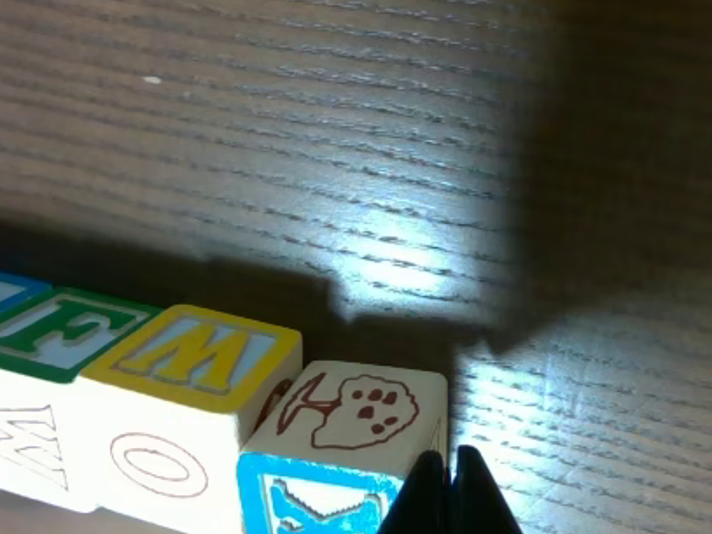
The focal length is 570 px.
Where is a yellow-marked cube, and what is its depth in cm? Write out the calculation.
Pixel: (186, 386)
Opposite edges: (144, 518), (210, 311)
Apparent size = sqrt((210 - 144)^2 + (518 - 311)^2) = 217 px
Physical size: about 4.1 cm
Depth = focal length * physical size / apparent size = 570 * 4.1 / 217 = 10.8 cm
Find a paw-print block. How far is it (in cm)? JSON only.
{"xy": [349, 429], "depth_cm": 9.9}
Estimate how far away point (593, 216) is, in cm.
9.6
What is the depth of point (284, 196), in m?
0.11
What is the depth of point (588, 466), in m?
0.12
